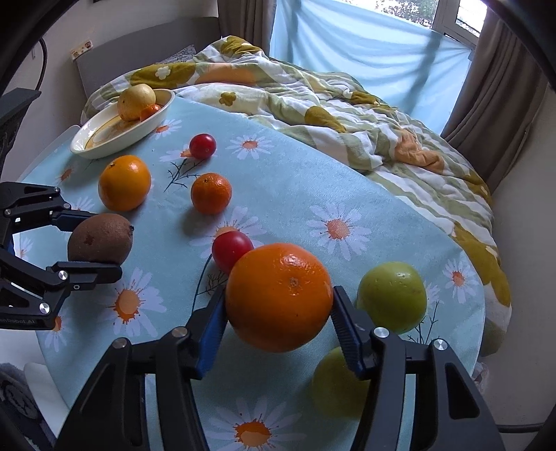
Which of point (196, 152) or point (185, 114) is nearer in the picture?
point (196, 152)

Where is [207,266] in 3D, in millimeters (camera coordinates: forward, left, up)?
(158, 55, -23)

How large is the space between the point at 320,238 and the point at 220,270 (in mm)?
87

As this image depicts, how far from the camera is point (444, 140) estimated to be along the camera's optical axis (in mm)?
756

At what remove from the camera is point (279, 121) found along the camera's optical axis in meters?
0.617

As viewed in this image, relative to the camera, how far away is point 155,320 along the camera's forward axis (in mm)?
131

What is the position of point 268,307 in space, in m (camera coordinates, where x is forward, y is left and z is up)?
(0.090, 0.004, -0.031)

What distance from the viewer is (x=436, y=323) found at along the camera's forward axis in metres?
0.144

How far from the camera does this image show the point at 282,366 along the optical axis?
125mm

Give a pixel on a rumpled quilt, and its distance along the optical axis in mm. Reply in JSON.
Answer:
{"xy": [313, 100], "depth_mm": 626}

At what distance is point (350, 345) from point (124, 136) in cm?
31.3

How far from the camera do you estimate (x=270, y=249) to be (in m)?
0.109

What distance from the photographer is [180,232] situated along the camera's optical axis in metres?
0.172

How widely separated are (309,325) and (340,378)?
37 millimetres

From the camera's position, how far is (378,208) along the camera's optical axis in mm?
207

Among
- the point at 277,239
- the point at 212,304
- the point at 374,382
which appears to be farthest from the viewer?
the point at 277,239

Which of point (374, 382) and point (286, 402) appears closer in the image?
point (374, 382)

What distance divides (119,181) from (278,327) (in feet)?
0.572
